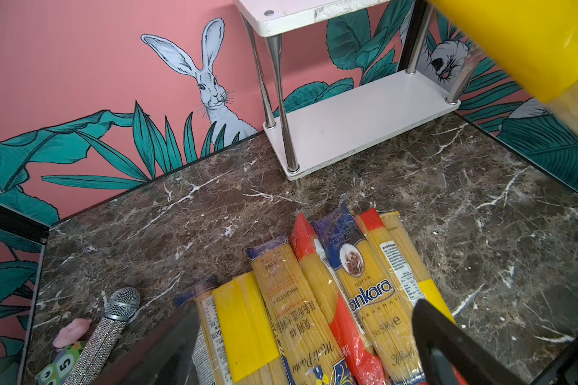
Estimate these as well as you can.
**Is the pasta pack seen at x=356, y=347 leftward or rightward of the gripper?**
right

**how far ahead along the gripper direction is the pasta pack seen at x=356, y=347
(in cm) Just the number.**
12.4

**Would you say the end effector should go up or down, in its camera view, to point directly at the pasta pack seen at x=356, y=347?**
down

